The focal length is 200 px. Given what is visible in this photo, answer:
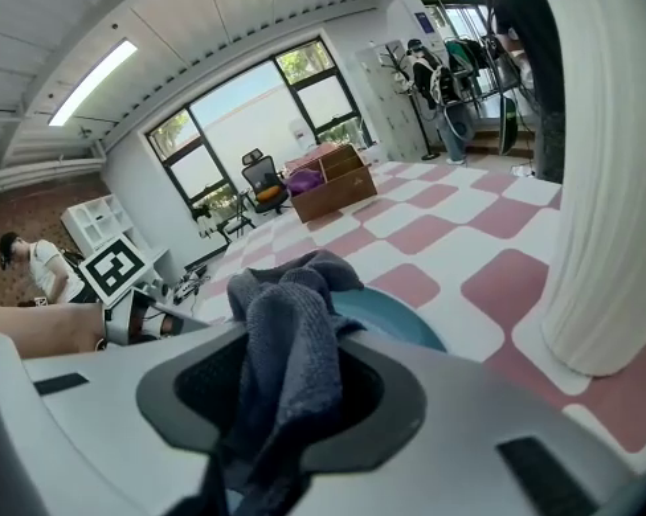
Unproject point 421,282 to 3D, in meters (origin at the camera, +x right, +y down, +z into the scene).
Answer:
(0.103, 0.027, 0.208)

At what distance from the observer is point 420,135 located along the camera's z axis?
2.561m

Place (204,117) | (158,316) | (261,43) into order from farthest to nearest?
(204,117), (261,43), (158,316)

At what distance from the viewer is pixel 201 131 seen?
2.433 metres

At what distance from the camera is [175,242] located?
290.5cm

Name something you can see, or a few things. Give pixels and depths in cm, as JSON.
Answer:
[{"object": "cloth", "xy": [282, 343], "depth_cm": 8.6}]

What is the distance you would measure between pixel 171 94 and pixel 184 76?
0.356 meters

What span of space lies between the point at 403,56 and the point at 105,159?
4.912 metres

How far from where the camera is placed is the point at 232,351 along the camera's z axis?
0.267 ft

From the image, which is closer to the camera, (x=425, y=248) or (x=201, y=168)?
(x=425, y=248)

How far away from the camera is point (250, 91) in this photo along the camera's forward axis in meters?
2.357

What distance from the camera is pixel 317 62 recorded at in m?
2.367

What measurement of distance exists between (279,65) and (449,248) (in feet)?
12.231

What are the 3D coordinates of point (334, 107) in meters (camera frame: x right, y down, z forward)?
(0.274, -2.449, 2.772)

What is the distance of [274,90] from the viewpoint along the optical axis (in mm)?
2434

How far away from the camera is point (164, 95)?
180.4 cm

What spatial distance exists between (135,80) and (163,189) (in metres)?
1.757
